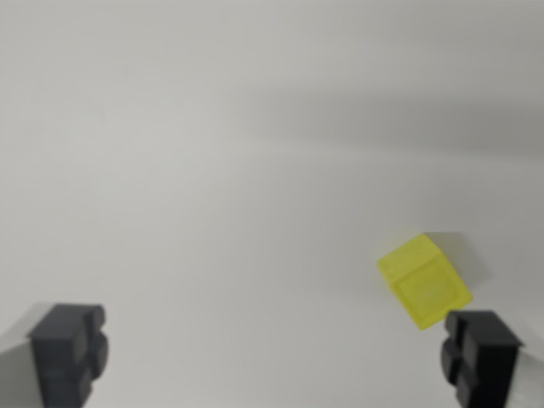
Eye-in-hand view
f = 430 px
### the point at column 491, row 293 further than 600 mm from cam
no

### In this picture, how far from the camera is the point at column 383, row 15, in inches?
14.4 in

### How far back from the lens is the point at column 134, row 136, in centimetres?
40.1 cm

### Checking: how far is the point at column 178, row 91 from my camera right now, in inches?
15.3 in

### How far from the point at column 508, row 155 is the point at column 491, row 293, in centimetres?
13.3 cm

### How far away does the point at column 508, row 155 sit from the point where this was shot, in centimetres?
38.6 cm

